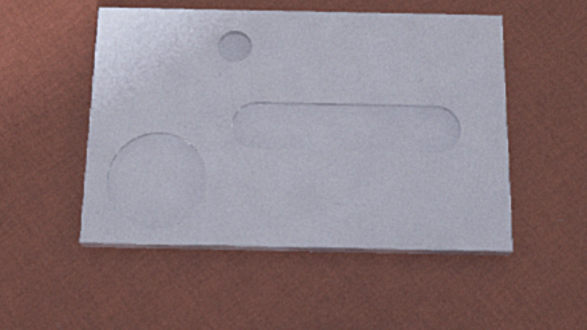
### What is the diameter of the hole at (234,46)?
2 cm

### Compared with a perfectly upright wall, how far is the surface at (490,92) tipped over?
90°

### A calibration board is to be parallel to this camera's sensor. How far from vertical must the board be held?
75°

